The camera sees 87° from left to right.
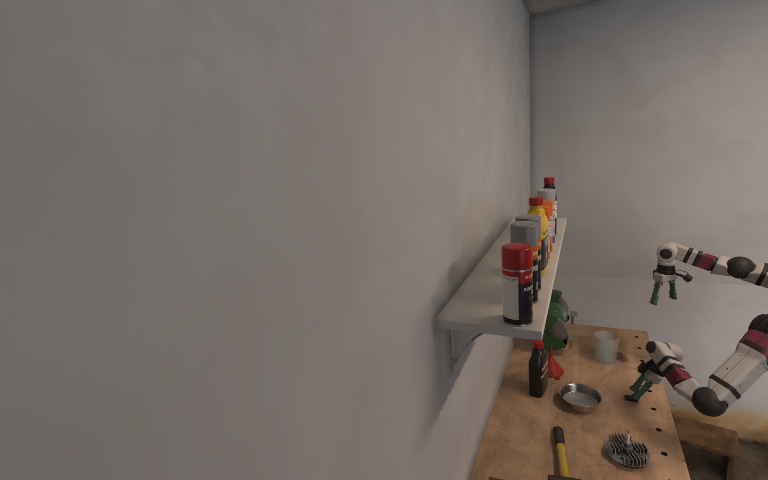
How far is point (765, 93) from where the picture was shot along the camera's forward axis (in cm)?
202.5

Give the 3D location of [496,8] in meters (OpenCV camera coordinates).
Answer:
(0.428, -0.880, 1.541)

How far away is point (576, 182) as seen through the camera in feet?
8.18

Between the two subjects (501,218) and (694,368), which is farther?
(694,368)

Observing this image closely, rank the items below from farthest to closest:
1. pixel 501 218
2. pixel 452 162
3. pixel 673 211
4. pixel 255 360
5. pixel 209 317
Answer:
pixel 673 211 → pixel 501 218 → pixel 452 162 → pixel 255 360 → pixel 209 317

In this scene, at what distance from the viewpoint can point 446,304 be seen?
1057 mm

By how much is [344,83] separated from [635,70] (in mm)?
2293

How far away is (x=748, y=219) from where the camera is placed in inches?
85.71

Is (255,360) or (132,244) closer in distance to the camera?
(132,244)

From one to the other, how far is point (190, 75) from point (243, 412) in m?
0.34

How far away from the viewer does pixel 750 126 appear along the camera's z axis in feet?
6.82

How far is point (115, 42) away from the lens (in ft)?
0.99

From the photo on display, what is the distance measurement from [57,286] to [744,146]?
283.5cm

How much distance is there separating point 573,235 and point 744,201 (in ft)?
2.79

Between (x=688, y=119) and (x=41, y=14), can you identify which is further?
(x=688, y=119)

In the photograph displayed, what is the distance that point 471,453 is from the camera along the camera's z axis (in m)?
1.34

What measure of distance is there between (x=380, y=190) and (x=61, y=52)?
479mm

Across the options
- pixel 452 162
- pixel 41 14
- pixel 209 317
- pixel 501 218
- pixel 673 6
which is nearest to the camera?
pixel 41 14

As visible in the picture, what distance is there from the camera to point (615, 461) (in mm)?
1301

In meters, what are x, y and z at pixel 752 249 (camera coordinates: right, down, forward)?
(2.002, 0.052, 2.202)

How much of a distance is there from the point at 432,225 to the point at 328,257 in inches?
16.99

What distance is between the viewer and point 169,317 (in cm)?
34.7

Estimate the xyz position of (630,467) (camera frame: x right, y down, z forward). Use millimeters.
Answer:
(775, 715, 1273)
